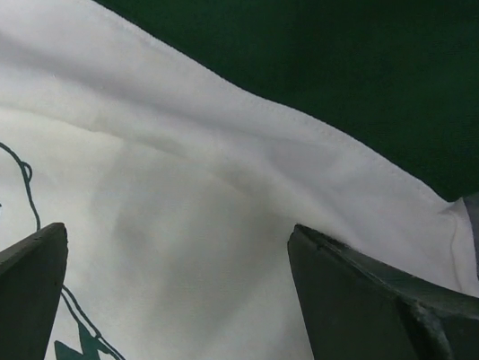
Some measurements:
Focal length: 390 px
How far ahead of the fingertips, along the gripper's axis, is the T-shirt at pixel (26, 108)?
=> The approach-axis offset between the TCP and the T-shirt at pixel (26, 108) is 7.4 cm.
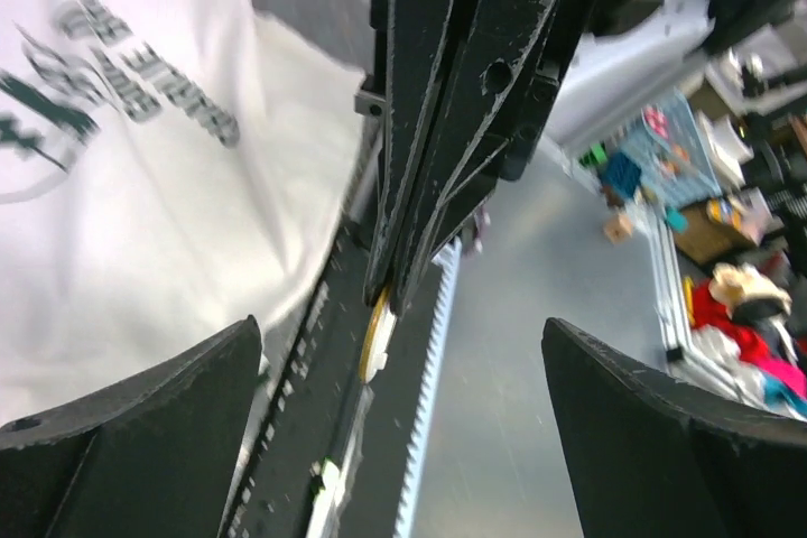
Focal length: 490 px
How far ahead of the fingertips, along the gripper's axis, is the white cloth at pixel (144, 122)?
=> The approach-axis offset between the TCP and the white cloth at pixel (144, 122) is 24.2 cm.
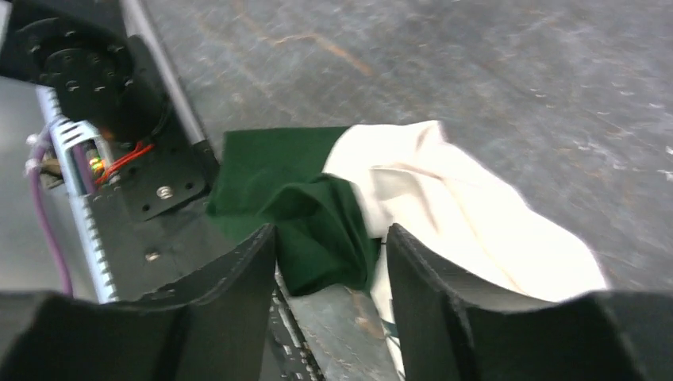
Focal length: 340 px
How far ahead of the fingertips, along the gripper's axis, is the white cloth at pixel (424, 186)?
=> The approach-axis offset between the TCP and the white cloth at pixel (424, 186) is 7.1 cm.
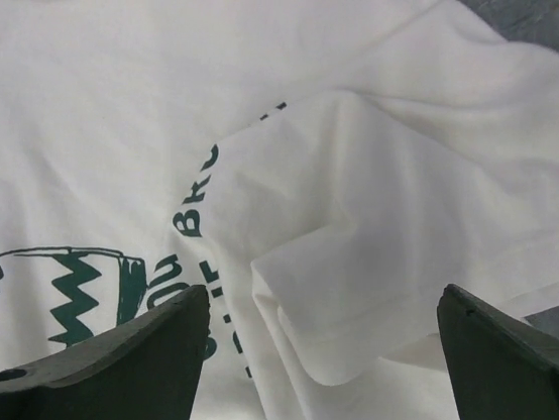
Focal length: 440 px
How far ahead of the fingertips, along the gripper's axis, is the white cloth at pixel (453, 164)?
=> The approach-axis offset between the TCP and the white cloth at pixel (453, 164) is 8.9 cm.
